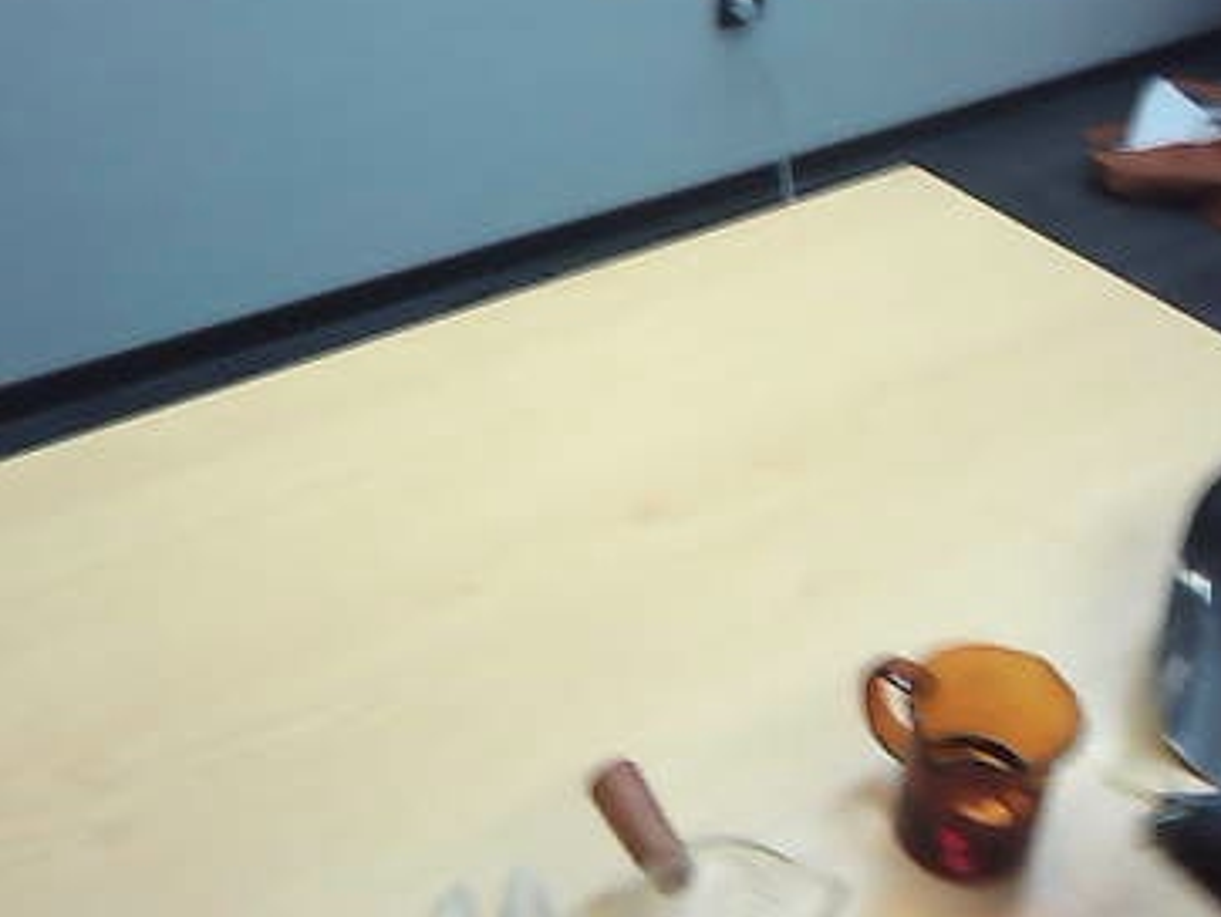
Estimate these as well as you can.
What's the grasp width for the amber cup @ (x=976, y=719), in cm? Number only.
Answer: 5.9
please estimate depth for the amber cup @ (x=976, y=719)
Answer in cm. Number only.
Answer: 52.0
